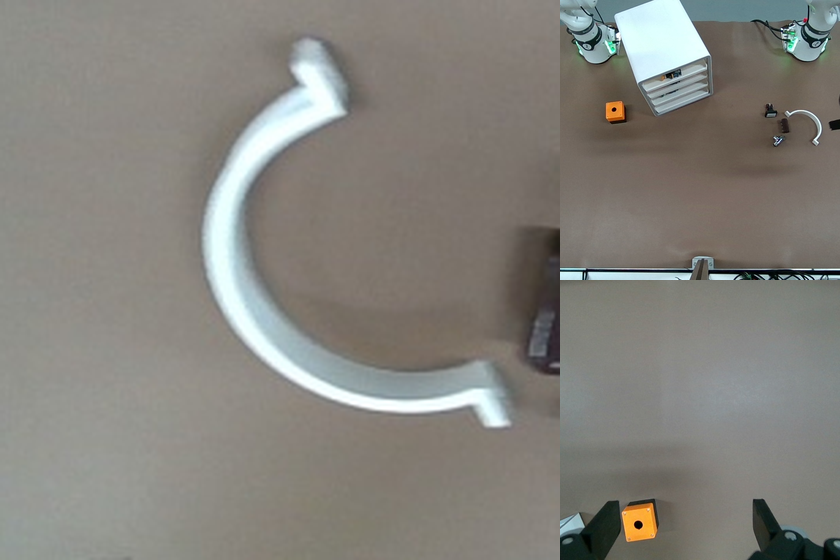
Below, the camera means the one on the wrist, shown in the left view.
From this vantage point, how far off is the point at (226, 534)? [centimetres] It's about 59.0 centimetres away.
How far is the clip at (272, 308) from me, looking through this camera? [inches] 19.9 inches from the camera.
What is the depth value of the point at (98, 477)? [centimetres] 58.3 centimetres, roughly.
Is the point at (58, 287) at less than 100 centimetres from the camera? yes
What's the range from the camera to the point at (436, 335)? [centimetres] The point at (436, 335) sits about 50.2 centimetres away.
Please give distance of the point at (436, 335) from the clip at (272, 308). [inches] It's about 3.0 inches.
